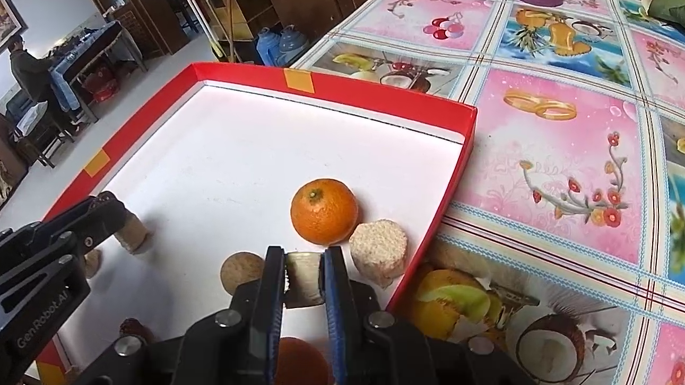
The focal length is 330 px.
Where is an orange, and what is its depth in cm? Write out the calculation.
Location: (324, 207)
Edges: (290, 212), (358, 212)
Apparent size = 358 − 290 = 68 px
True size ≈ 3.1 cm
Depth = focal length × true size / apparent size = 330 × 3.1 / 68 = 15.0 cm
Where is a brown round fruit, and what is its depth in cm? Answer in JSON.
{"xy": [300, 384], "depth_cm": 9.7}
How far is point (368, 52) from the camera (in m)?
0.272
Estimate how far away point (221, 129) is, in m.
0.250
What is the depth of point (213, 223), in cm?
18.9
